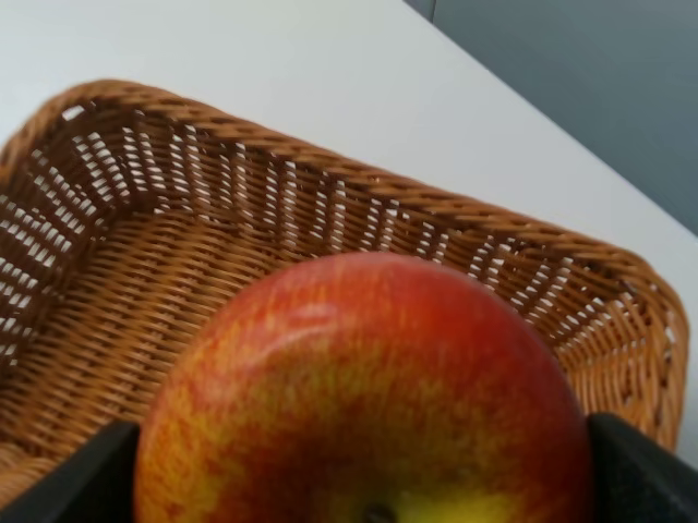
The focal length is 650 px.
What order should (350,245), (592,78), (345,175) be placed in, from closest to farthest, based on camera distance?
(345,175) < (350,245) < (592,78)

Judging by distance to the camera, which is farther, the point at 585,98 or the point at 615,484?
the point at 585,98

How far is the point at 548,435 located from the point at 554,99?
0.50 m

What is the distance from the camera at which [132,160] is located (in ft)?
1.10

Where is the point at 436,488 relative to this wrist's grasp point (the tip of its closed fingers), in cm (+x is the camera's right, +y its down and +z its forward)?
(0.9, 0.3, -2.0)

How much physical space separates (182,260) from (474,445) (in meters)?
0.26

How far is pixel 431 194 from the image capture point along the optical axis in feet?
0.96

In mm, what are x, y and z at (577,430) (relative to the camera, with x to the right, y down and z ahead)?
(37, 26, 105)

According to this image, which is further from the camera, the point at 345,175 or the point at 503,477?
the point at 345,175

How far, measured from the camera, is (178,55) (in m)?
0.42

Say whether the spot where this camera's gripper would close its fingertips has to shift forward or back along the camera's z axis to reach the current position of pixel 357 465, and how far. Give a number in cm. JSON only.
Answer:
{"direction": "back", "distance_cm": 2.1}

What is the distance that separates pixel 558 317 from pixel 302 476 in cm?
23.1

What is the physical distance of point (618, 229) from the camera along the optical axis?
366 millimetres

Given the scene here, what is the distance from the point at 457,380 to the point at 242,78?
1.149 ft

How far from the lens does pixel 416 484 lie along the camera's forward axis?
3.95 inches

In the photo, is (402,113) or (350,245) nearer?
(350,245)

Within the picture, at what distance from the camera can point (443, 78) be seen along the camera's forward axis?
0.41 m

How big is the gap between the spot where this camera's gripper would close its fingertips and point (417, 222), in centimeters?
18.9

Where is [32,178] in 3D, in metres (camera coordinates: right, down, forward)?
(-0.142, -0.040, 0.300)

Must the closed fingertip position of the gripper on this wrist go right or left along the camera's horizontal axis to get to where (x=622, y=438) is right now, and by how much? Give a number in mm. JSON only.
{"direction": "right", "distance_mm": 38}

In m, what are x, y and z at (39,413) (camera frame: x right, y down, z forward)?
(-0.137, 0.066, 0.298)

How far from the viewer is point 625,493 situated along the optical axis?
10.0 centimetres

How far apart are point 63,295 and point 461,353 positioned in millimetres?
279

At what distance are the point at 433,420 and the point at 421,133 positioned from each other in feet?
1.04

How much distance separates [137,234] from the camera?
0.34 meters

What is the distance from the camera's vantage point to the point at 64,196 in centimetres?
32.0

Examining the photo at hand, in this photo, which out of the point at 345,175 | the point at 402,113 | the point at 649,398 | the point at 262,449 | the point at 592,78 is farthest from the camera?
the point at 592,78
